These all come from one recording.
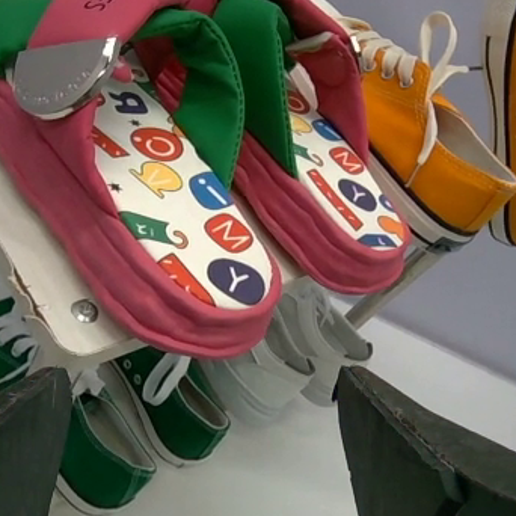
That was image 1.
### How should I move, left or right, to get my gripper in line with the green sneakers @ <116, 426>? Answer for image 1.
left

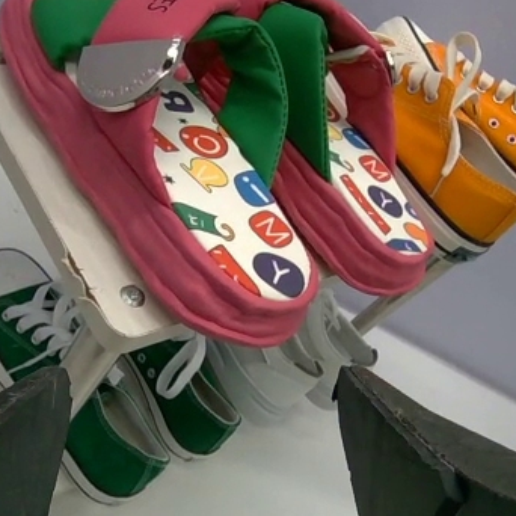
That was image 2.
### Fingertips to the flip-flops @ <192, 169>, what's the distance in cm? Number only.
15.0

